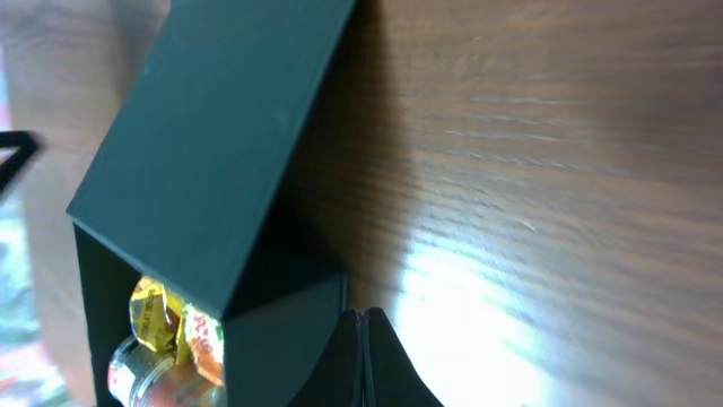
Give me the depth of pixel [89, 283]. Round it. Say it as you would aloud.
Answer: Twenty-eight centimetres.
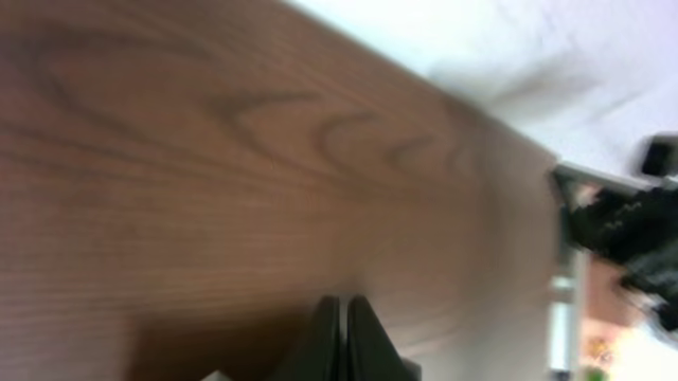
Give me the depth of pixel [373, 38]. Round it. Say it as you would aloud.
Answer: Thirty-seven centimetres.
